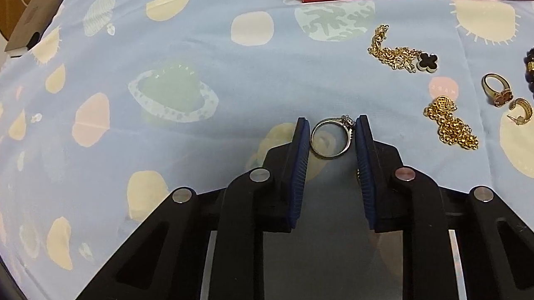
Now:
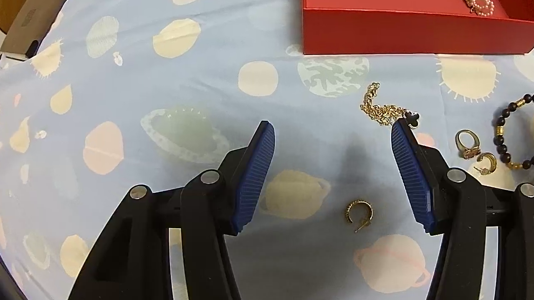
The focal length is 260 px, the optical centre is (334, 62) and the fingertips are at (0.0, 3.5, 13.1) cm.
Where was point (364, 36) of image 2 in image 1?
out of view
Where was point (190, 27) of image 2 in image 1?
out of view
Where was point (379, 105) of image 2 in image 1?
[389, 48]
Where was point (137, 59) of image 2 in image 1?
[129, 27]
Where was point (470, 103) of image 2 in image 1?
[493, 45]
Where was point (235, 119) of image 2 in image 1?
[226, 72]
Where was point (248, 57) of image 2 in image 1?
[241, 9]
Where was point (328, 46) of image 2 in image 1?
out of view
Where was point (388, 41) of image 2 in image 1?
out of view
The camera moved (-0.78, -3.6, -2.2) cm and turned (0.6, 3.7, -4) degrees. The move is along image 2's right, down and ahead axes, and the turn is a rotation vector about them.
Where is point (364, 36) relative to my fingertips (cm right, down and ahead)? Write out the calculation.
In image 1: out of view, so can't triangulate
Depth by eye ≈ 18.5 cm
Right of the camera = (x − centre x) × depth ÷ focal length = (364 − 334) × 18.5 ÷ 260 = 2.1 cm
Down from the camera = (y − centre y) × depth ÷ focal length = (36 − 62) × 18.5 ÷ 260 = -1.9 cm
Offset = (right, down, depth) − fingertips = (2.1, -1.9, 18.5) − (0.0, 3.5, 13.1) = (2.1, -5.4, 5.4) cm
Between the fingers? no
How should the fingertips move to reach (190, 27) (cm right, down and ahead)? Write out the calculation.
In image 1: out of view, so can't triangulate
Depth by eye ≈ 19.9 cm
Right of the camera ≈ -12.5 cm
Down from the camera ≈ -3.0 cm
Offset = (right, down, depth) − fingertips = (-12.5, -3.0, 19.9) − (0.0, 3.5, 13.1) = (-12.5, -6.5, 6.8) cm
Between the fingers? no
